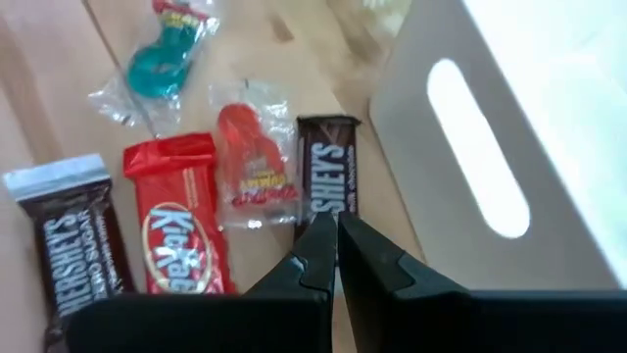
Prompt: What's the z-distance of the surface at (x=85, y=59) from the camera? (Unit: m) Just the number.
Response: 0.148

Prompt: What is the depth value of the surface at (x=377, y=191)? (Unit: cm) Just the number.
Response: 15.3

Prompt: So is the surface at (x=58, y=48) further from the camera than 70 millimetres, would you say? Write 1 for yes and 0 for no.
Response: 1

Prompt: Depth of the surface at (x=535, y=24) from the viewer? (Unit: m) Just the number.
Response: 0.174

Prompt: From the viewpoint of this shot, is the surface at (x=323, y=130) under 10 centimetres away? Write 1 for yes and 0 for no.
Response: 0

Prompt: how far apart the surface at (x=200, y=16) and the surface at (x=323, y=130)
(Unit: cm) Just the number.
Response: 9.4

